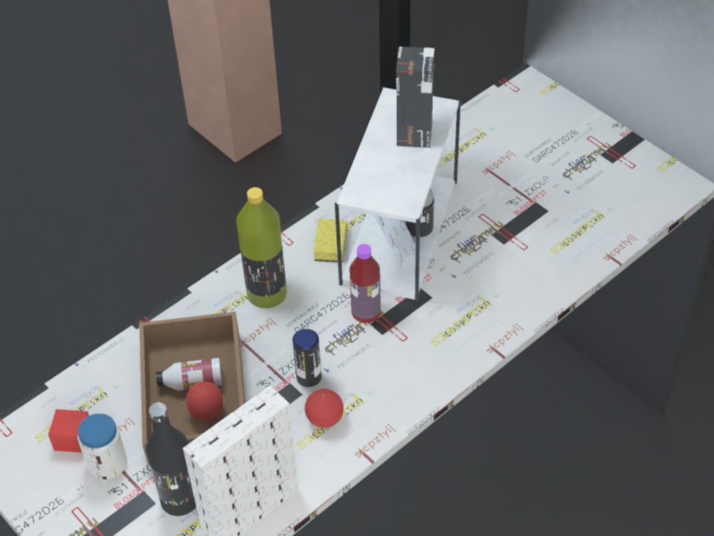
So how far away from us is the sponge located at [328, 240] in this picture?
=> Around 9.4 feet.
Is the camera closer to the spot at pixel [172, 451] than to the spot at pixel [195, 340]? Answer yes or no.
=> Yes.
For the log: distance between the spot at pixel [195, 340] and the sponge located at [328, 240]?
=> Around 1.2 feet.
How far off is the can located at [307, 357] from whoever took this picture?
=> Around 8.4 feet.
